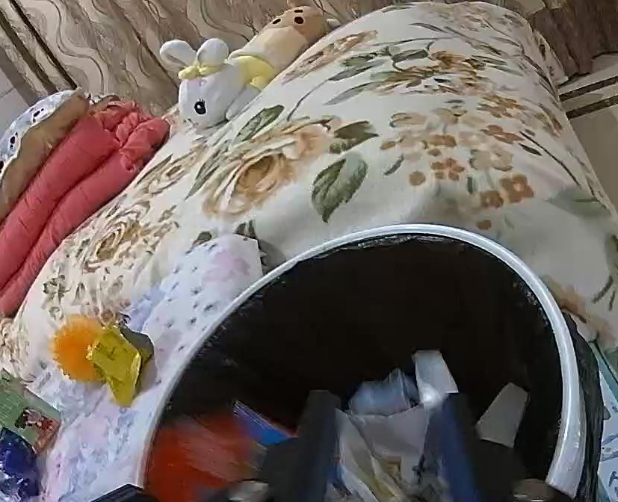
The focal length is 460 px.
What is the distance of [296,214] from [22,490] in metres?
0.385

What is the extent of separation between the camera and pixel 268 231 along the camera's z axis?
453 millimetres

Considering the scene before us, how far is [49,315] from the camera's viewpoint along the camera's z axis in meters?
0.747

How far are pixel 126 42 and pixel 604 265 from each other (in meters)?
1.724

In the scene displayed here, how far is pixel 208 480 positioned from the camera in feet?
0.687

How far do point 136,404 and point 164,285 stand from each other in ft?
0.541

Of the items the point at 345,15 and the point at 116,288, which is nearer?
the point at 116,288

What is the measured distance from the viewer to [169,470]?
0.668ft

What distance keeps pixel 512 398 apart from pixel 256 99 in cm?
60.5

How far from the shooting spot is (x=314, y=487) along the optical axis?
0.085 meters

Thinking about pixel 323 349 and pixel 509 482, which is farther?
pixel 323 349

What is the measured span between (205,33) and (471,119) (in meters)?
1.354

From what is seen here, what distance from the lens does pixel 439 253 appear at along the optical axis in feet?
0.678

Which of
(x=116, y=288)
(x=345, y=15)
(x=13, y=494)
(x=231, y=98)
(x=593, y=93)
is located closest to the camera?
(x=13, y=494)

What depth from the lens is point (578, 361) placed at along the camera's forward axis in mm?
123

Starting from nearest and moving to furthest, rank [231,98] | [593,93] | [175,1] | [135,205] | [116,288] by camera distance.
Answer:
[116,288]
[135,205]
[231,98]
[593,93]
[175,1]

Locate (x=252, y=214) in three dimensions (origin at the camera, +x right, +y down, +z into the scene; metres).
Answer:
(-0.057, -0.037, 0.465)

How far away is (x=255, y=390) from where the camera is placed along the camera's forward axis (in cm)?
26.2

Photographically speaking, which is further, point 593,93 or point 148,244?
point 593,93

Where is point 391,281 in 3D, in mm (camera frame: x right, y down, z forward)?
(42, 16, 234)

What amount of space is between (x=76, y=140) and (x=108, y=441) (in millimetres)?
811

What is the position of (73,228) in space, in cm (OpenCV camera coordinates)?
(-53.6, -5.9, 94.6)

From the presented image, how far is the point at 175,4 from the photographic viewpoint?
1.422m
